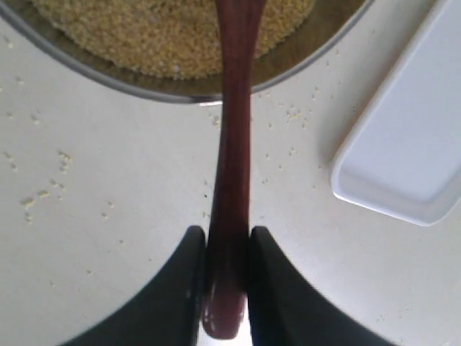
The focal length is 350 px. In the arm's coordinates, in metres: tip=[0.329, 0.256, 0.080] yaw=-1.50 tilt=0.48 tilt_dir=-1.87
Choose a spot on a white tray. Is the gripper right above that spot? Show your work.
White tray: at (397, 162)
Spot straight below the gripper: (156, 144)
Error right in the image ≈ 0.195 m
Error up in the image ≈ -0.058 m
Image right, in the arm's axes = (cos(yaw), sin(yaw)) = (cos(-1.50), sin(-1.50)) = (0.071, -0.997)
Image up, in the arm's axes = (-sin(yaw), cos(yaw)) = (0.997, 0.071)
Move = error right * image right + error up * image up = 0.195 * (0.071, -0.997) + (-0.058) * (0.997, 0.071) = (-0.044, -0.199) m
New position = tip + move = (0.329, 0.256) + (-0.044, -0.199) = (0.285, 0.057) m
Distance to move = sqrt((-0.044)^2 + (-0.199)^2) = 0.204 m
Lined up (within 0.02 m)? 0.204 >= 0.02, so no
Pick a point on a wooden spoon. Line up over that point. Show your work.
Wooden spoon: at (239, 16)
Spot straight below the gripper: (156, 144)
Error right in the image ≈ 0.010 m
Error up in the image ≈ 0.071 m
Image right, in the arm's axes = (cos(yaw), sin(yaw)) = (cos(-1.50), sin(-1.50)) = (0.071, -0.997)
Image up, in the arm's axes = (-sin(yaw), cos(yaw)) = (0.997, 0.071)
Move = error right * image right + error up * image up = 0.010 * (0.071, -0.997) + 0.071 * (0.997, 0.071) = (0.071, -0.005) m
New position = tip + move = (0.329, 0.256) + (0.071, -0.005) = (0.400, 0.251) m
Distance to move = sqrt(0.071^2 + (-0.005)^2) = 0.071 m
Lined up already (within 0.02 m)? 0.071 >= 0.02, so no
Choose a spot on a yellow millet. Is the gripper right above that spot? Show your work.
Yellow millet: at (153, 37)
Spot straight below the gripper: (156, 144)
Error right in the image ≈ -0.012 m
Error up in the image ≈ 0.064 m
Image right, in the arm's axes = (cos(yaw), sin(yaw)) = (cos(-1.50), sin(-1.50)) = (0.071, -0.997)
Image up, in the arm's axes = (-sin(yaw), cos(yaw)) = (0.997, 0.071)
Move = error right * image right + error up * image up = -0.012 * (0.071, -0.997) + 0.064 * (0.997, 0.071) = (0.063, 0.017) m
New position = tip + move = (0.329, 0.256) + (0.063, 0.017) = (0.392, 0.273) m
Distance to move = sqrt(0.063^2 + 0.017^2) = 0.065 m
Lined up (within 0.02 m)? 0.065 >= 0.02, so no
